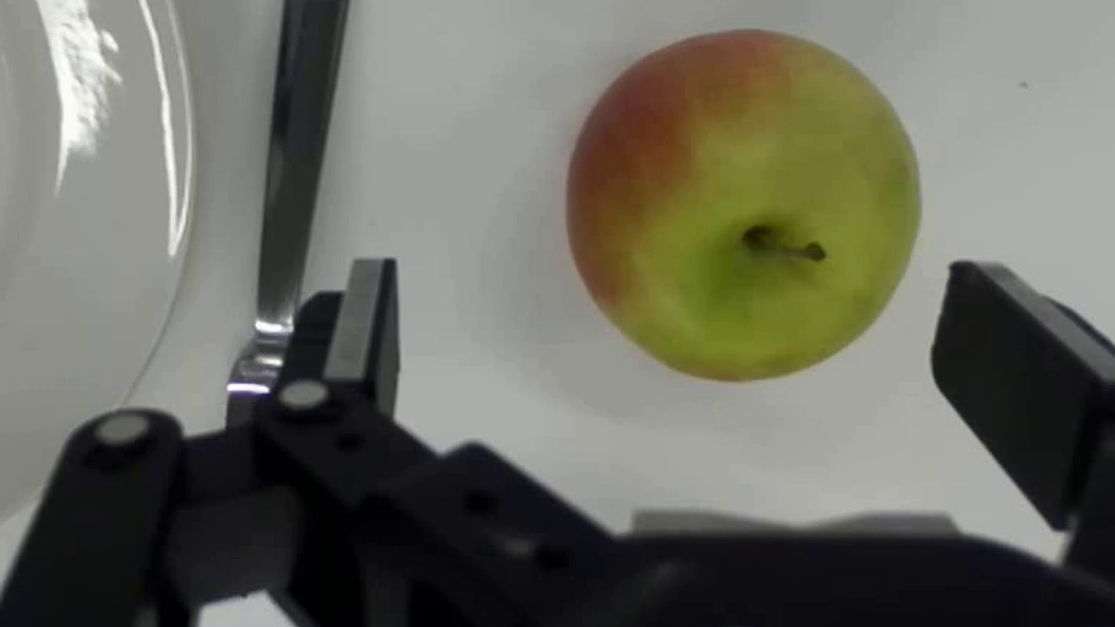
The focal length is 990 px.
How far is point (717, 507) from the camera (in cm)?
27.1
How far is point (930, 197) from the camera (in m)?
0.244
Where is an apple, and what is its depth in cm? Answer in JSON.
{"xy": [723, 160], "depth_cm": 17.4}
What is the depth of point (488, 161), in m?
0.242
